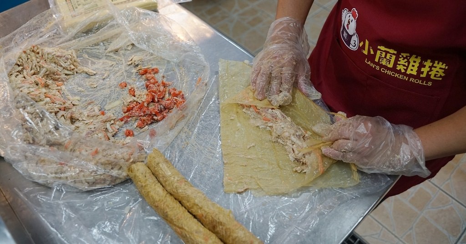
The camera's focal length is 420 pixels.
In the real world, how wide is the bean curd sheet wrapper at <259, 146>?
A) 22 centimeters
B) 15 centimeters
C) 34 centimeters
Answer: A
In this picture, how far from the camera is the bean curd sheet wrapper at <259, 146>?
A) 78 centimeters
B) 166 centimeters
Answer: A
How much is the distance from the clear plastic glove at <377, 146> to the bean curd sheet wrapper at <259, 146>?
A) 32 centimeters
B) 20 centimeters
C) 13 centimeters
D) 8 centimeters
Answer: B
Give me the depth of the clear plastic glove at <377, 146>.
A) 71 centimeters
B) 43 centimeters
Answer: A
